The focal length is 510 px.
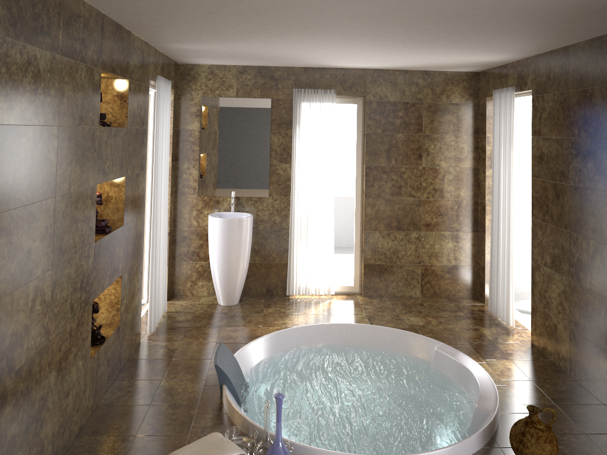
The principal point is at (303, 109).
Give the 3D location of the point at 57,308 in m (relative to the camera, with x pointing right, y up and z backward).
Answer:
(-1.27, -1.03, -2.65)

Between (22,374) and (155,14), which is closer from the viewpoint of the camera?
(22,374)

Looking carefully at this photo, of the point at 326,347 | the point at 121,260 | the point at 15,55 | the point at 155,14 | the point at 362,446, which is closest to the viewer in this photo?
the point at 15,55

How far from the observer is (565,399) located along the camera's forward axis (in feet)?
11.4

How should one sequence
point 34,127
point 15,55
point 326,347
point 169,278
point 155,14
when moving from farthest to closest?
point 169,278
point 326,347
point 155,14
point 34,127
point 15,55

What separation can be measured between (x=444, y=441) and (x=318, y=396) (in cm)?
82

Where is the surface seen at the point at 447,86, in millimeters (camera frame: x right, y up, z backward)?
(1605, 263, -5718)

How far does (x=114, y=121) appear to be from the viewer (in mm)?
3773

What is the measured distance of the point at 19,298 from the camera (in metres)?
2.25

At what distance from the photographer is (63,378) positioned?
8.98 feet

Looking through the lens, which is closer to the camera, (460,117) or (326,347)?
(326,347)

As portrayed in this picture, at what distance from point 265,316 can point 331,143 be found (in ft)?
6.17

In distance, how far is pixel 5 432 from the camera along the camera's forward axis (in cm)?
216

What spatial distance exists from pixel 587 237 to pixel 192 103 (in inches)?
153

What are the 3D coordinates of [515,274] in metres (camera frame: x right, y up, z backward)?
(2.22, -1.72, -5.36)

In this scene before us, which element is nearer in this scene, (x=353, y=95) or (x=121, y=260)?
(x=121, y=260)

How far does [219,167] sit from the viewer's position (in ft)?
18.2

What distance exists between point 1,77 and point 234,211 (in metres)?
3.73

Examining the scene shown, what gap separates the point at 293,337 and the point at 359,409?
39.3 inches

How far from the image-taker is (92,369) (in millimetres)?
3179

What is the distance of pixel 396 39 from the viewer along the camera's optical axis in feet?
12.7

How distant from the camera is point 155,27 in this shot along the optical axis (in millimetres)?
3633

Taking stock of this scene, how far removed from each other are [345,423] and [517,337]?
2.27 m
